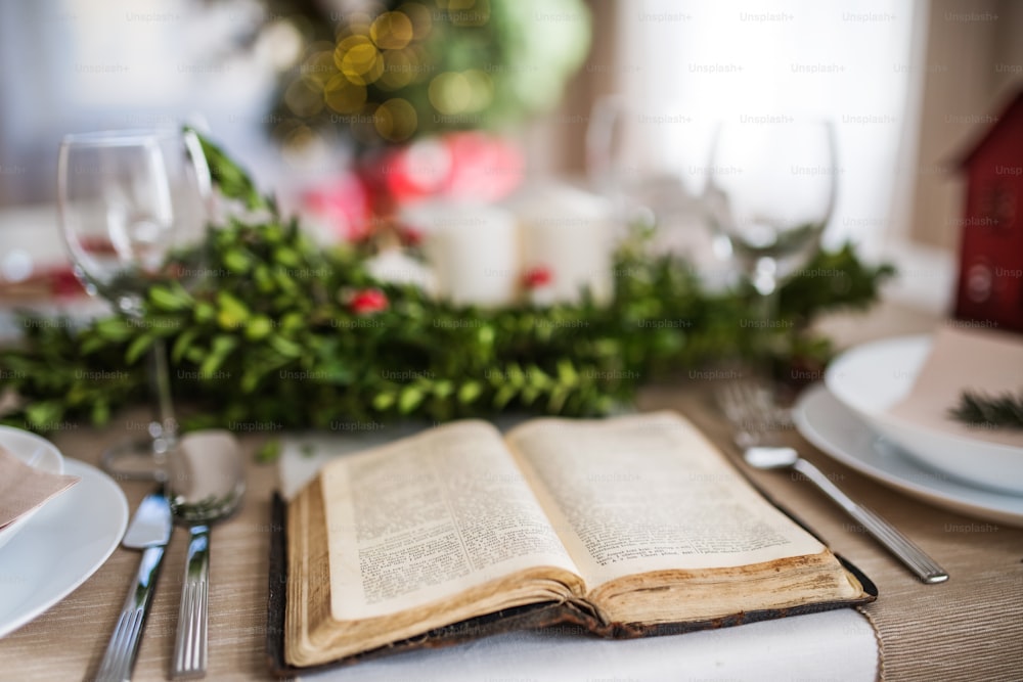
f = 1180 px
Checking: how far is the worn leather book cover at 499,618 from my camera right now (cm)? ~50.8 cm
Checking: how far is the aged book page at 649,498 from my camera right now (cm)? ~59.2 cm
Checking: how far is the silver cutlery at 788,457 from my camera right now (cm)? ~67.0 cm
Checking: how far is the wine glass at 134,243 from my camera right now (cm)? ~65.1 cm
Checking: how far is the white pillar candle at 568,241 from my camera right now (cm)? ~81.0 cm
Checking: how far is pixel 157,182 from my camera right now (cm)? ~64.2 cm
